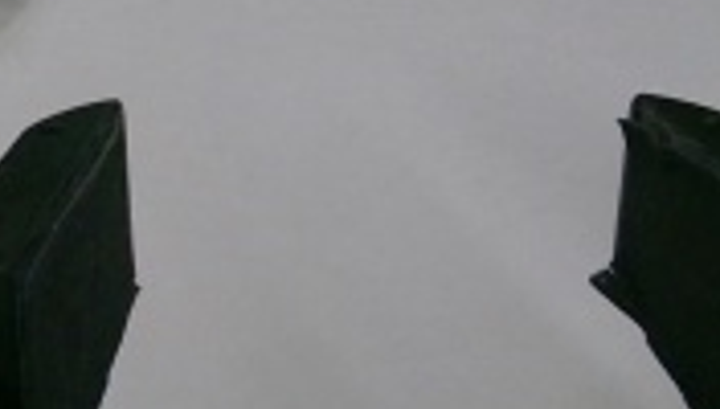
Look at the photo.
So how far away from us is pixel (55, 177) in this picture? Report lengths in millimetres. 80
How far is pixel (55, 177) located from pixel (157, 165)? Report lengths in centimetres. 19.9
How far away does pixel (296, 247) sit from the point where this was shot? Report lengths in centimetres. 26.2
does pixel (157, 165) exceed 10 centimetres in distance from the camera Yes.
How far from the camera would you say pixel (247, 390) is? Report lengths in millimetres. 235
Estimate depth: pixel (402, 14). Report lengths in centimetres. 32.4
